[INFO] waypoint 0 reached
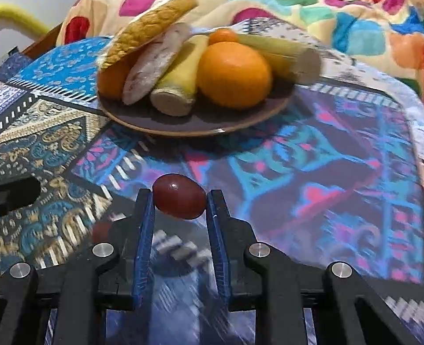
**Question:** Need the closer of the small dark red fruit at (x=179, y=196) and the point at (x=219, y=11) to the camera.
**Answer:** small dark red fruit at (x=179, y=196)

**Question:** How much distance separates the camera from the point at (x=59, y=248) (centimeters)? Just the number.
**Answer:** 15.2

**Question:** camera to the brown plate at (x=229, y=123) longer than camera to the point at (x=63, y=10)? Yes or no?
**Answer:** No

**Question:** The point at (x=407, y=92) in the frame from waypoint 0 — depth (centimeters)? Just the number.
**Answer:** 39.4

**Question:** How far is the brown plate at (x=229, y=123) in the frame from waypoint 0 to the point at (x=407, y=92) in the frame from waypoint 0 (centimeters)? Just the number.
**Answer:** 41.0

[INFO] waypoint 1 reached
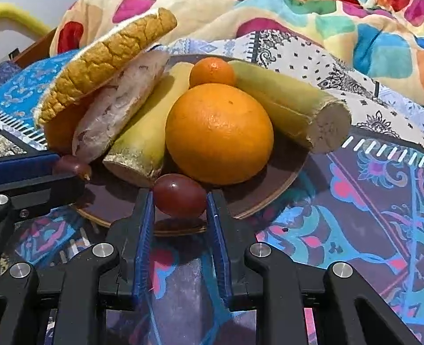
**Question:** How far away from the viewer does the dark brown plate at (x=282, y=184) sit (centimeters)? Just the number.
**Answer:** 14.7

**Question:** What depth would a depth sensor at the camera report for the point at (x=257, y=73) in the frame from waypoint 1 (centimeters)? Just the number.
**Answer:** 17.4

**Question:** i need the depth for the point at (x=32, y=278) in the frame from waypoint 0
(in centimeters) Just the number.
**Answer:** 6.2

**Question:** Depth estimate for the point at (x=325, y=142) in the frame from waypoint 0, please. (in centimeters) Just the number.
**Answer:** 21.1

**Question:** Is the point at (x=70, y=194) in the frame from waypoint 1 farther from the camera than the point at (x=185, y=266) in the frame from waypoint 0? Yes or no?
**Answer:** No

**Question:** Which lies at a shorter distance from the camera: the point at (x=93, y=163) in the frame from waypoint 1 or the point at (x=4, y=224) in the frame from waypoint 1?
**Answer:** point at (x=4, y=224) in the frame from waypoint 1

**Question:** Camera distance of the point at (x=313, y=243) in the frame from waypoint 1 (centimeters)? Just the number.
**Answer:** 14.8

